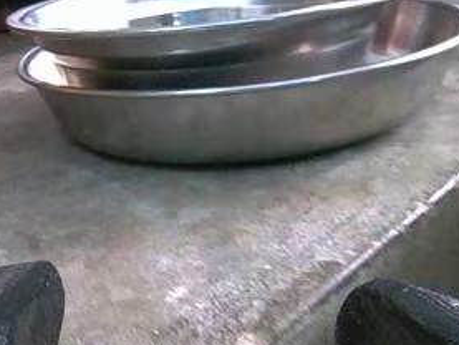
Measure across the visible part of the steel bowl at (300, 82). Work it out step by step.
Actual span ≈ 14.0 cm
Edge pixels: (57, 117), (447, 62)
Apparent span = √((447 − 57)² + (117 − 62)²) = 394 px
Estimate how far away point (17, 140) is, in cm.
29.9
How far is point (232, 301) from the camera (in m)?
0.163
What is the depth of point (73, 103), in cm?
24.2
